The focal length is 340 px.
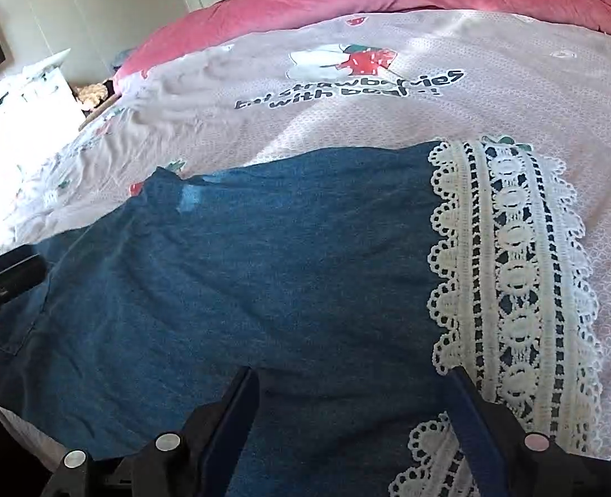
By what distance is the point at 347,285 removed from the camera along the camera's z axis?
0.138 meters

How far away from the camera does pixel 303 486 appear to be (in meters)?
0.098

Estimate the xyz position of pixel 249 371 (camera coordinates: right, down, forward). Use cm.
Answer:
(-1.9, 4.0, 10.7)

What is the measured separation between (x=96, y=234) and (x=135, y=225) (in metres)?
0.055

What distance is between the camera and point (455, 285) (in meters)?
0.117

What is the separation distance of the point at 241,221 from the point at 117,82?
1087mm

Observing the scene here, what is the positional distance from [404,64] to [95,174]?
43.6 cm

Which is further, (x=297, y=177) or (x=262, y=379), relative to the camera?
(x=297, y=177)

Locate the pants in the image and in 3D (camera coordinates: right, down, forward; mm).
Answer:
(255, 277), at (-24, 13, 159)

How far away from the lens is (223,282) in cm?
16.4

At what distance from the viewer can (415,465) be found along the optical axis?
3.49 inches

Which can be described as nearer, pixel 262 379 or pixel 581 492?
pixel 581 492

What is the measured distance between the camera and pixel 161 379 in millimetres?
143

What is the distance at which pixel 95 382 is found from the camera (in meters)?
0.155

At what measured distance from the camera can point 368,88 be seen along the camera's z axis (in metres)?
0.311

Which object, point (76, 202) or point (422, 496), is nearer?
point (422, 496)

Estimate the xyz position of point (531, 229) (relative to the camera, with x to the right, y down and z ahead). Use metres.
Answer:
(0.087, -0.010, 0.113)

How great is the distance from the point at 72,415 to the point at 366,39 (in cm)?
53.1
